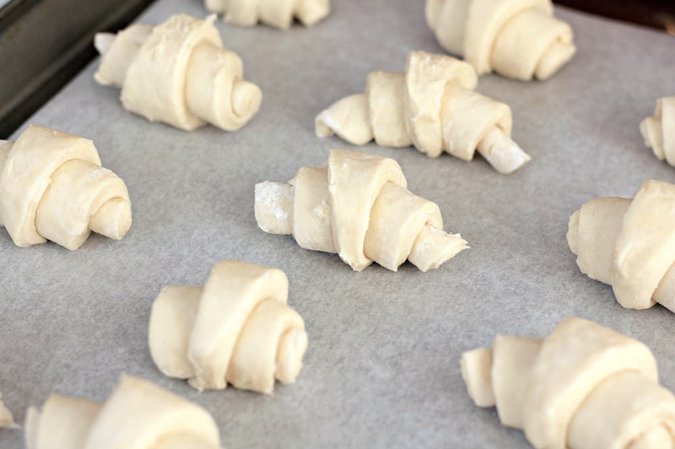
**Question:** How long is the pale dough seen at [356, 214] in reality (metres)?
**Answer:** 0.100

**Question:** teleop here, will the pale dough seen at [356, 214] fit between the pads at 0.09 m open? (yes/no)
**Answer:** yes

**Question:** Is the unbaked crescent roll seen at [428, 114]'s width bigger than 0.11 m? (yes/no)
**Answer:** no

